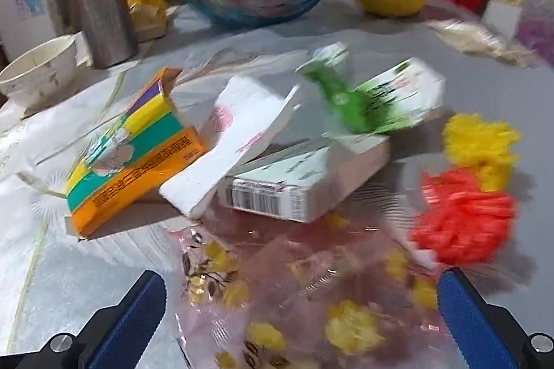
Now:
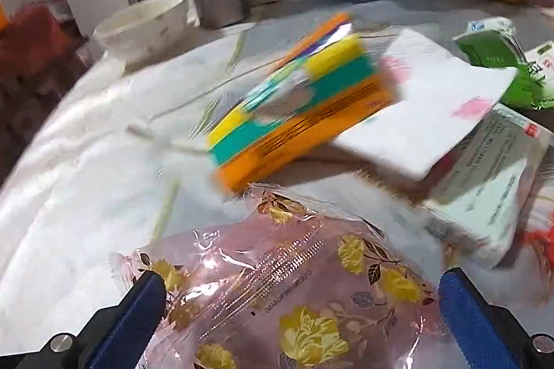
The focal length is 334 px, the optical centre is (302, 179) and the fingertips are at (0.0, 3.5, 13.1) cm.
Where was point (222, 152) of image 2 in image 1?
[73, 200]
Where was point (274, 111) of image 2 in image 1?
[105, 166]
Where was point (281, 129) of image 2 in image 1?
[112, 182]
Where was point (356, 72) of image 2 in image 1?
[167, 128]
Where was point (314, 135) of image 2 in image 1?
[141, 185]
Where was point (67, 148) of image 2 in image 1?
out of view
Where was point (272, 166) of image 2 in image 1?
[111, 212]
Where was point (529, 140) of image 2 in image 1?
[350, 167]
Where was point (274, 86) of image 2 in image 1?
[104, 143]
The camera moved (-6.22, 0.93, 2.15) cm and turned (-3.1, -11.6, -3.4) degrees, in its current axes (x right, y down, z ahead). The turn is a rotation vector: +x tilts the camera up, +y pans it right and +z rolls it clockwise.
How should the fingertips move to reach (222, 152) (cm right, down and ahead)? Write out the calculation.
Match in image 1: (73, 200)
Lens distortion: too large to triangulate
Depth by eye ~ 17.9 cm
Right of the camera = (x - centre x) * depth / focal length = (222 - 302) * 17.9 / 334 = -4.3 cm
Down from the camera = (y - centre y) * depth / focal length = (152 - 179) * 17.9 / 334 = -1.4 cm
Offset = (right, down, depth) - fingertips = (-4.3, -1.4, 17.9) - (0.0, 3.5, 13.1) = (-4.3, -4.9, 4.8) cm
Between the fingers? no
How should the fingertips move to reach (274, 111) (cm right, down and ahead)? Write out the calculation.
Match in image 1: (105, 166)
Lens distortion: too large to triangulate
Depth by eye ~ 16.6 cm
Right of the camera = (x - centre x) * depth / focal length = (274 - 302) * 16.6 / 334 = -1.4 cm
Down from the camera = (y - centre y) * depth / focal length = (111 - 179) * 16.6 / 334 = -3.4 cm
Offset = (right, down, depth) - fingertips = (-1.4, -3.4, 16.6) - (0.0, 3.5, 13.1) = (-1.4, -6.9, 3.5) cm
Between the fingers? no
